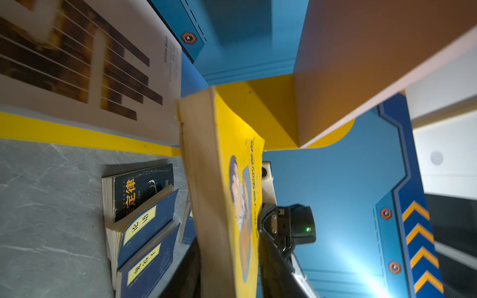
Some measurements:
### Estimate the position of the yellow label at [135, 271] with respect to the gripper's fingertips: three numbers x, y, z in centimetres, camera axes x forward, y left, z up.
(26.2, 20.7, -19.9)

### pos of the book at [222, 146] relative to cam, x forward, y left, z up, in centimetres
(7.4, 0.4, 0.0)

